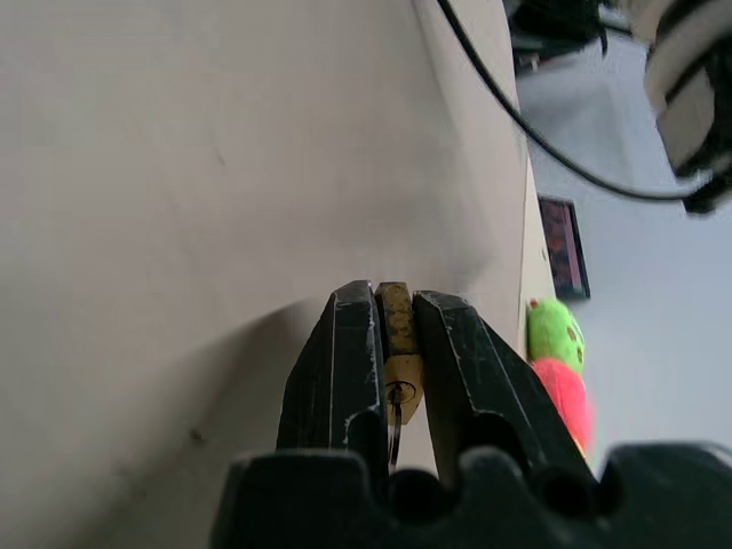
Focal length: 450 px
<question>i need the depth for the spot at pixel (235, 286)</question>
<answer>It's roughly 0.089 meters from the lens.</answer>
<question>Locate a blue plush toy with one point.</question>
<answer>No blue plush toy in view, so I can't say.</answer>
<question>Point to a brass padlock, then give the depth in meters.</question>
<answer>(396, 344), 0.097 meters</answer>
